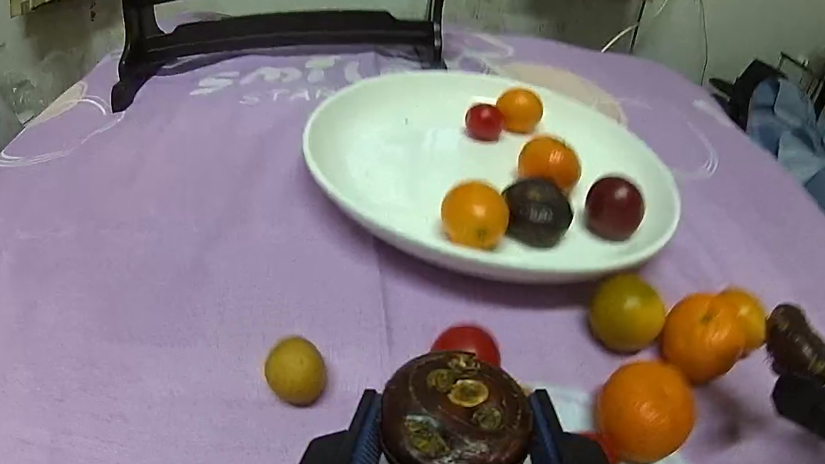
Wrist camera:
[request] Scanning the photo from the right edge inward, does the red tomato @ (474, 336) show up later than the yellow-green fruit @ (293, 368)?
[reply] no
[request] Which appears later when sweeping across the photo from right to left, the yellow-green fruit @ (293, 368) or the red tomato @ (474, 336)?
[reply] the yellow-green fruit
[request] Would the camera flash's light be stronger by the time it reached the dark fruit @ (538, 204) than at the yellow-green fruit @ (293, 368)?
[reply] no
